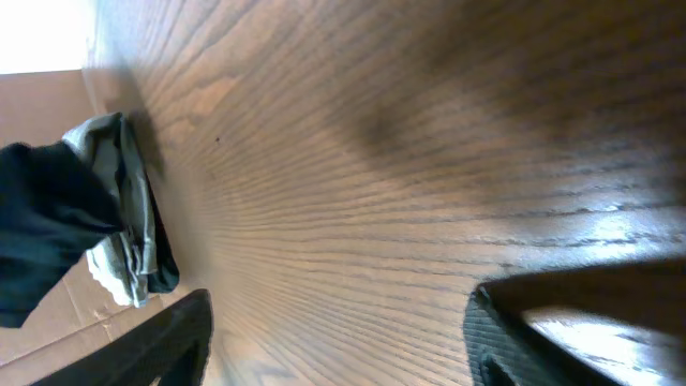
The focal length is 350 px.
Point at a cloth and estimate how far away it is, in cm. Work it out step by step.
Position in the image: (122, 257)
Edges: (95, 117), (134, 305)
Size in the image = sqrt((134 - 95)^2 + (305 - 117)^2) = 192 px
Real size ≈ 26.8 cm
Depth = focal length * real size / size in the image = 350 * 26.8 / 192 = 48.9 cm
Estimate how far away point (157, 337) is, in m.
0.067
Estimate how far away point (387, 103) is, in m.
0.098
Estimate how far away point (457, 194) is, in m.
0.089
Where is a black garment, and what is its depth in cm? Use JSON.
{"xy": [58, 207], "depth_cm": 34.2}
